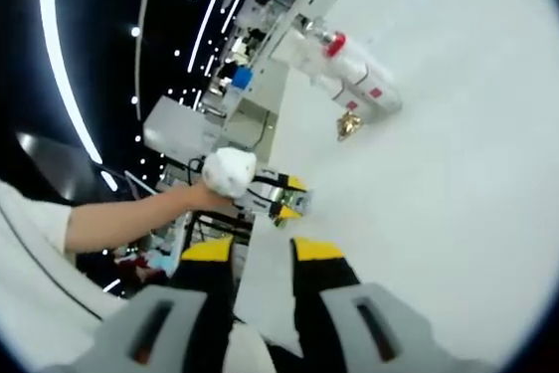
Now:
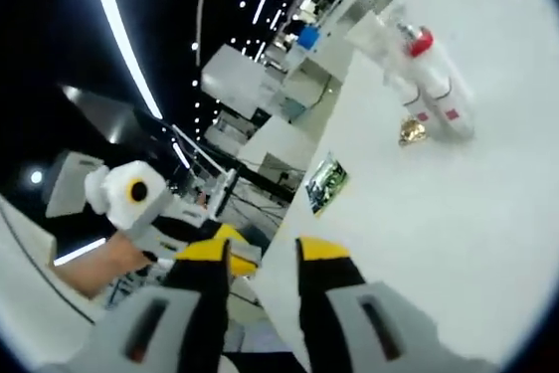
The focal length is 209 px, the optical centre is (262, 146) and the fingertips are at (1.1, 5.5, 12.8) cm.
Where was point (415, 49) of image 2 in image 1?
[332, 49]
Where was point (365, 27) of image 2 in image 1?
[287, 42]
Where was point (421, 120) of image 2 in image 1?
[352, 110]
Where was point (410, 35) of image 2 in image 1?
[326, 39]
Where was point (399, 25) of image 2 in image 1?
[316, 34]
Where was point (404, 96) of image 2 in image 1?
[331, 92]
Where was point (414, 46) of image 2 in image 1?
[331, 47]
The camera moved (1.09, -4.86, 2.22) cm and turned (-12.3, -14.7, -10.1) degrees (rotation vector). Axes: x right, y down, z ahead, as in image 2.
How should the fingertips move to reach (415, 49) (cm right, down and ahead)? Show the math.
Match in image 1: (332, 49)
Lens distortion: too large to triangulate
Depth ≈ 16.2 cm
Right of the camera ≈ 16.5 cm
Down from the camera ≈ -10.5 cm
From the fingertips = (right, down, depth) - fingertips = (16.5, -10.5, 16.2) - (1.1, 5.5, 12.8) = (15.4, -16.0, 3.4) cm
Between the fingers? no
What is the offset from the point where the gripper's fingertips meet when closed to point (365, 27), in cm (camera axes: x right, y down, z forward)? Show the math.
Match in image 1: (287, 42)
Lens distortion: too large to triangulate
Depth ≈ 19.0 cm
Right of the camera ≈ 11.8 cm
Down from the camera ≈ -13.7 cm
From the fingertips = (right, down, depth) - fingertips = (11.8, -13.7, 19.0) - (1.1, 5.5, 12.8) = (10.7, -19.2, 6.2) cm
Between the fingers? no
